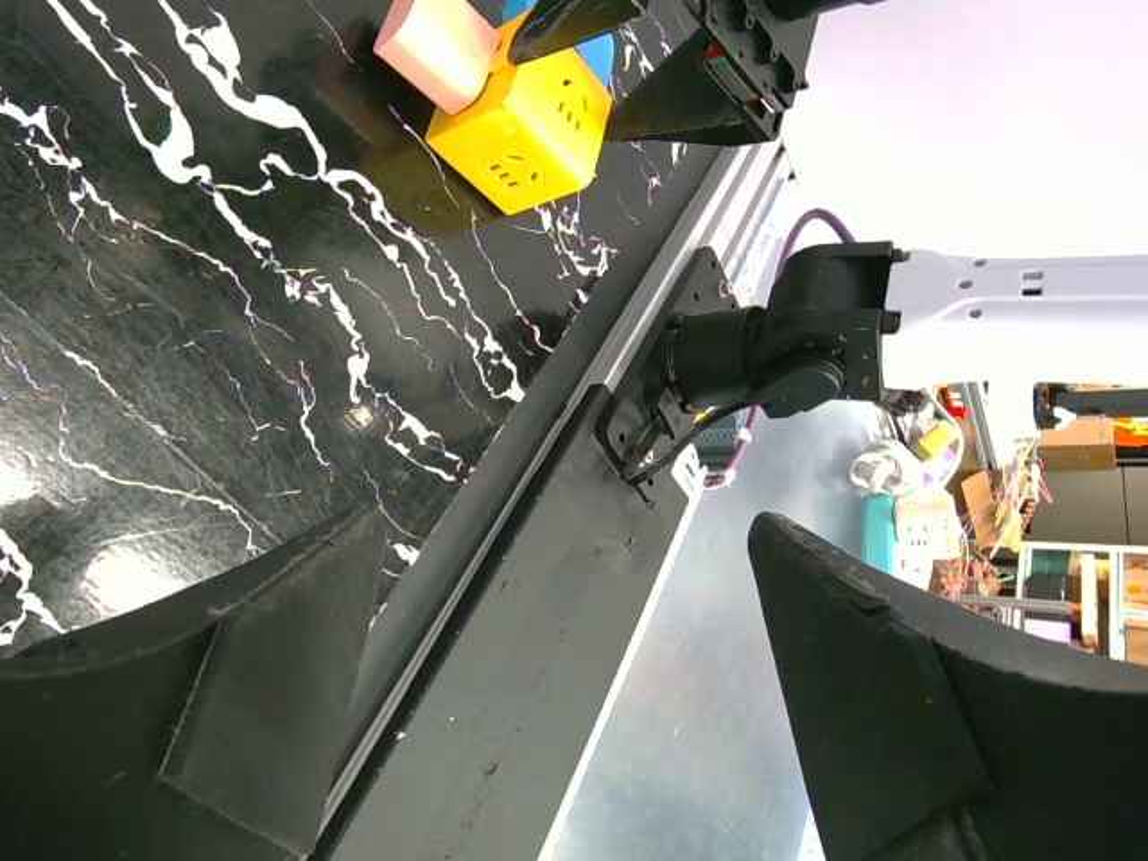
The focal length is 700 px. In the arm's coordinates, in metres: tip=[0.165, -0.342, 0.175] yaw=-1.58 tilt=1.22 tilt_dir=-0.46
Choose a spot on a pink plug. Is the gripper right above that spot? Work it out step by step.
Pink plug: at (436, 43)
Going straight down, the gripper lands at: (224, 527)
Gap right in the picture ≈ 0.049 m
Gap up in the picture ≈ 0.201 m
Picture right, in the arm's axes = (cos(yaw), sin(yaw)) = (cos(-1.58), sin(-1.58)) = (-0.009, -1.000)
Picture up, in the arm's axes = (-sin(yaw), cos(yaw)) = (1.000, -0.009)
Move = gap right × picture right + gap up × picture up = 0.049 × (-0.009, -1.000) + 0.201 × (1.000, -0.009) = (0.201, -0.051) m
New position = tip + move = (0.165, -0.342) + (0.201, -0.051) = (0.366, -0.393) m
Distance to move = √(0.201² + (-0.051)²) = 0.207 m
Lined up (within 0.02 m)? 0.207 ≥ 0.02, so no
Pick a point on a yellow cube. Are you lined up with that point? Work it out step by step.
Yellow cube: at (524, 144)
Going straight down, the gripper lands at: (224, 527)
Gap right in the picture ≈ 0.094 m
Gap up in the picture ≈ 0.174 m
Picture right, in the arm's axes = (cos(yaw), sin(yaw)) = (cos(-1.58), sin(-1.58)) = (-0.009, -1.000)
Picture up, in the arm's axes = (-sin(yaw), cos(yaw)) = (1.000, -0.009)
Move = gap right × picture right + gap up × picture up = 0.094 × (-0.009, -1.000) + 0.174 × (1.000, -0.009) = (0.173, -0.096) m
New position = tip + move = (0.165, -0.342) + (0.173, -0.096) = (0.338, -0.438) m
Distance to move = √(0.173² + (-0.096)²) = 0.198 m
Lined up (within 0.02 m)? 0.198 ≥ 0.02, so no
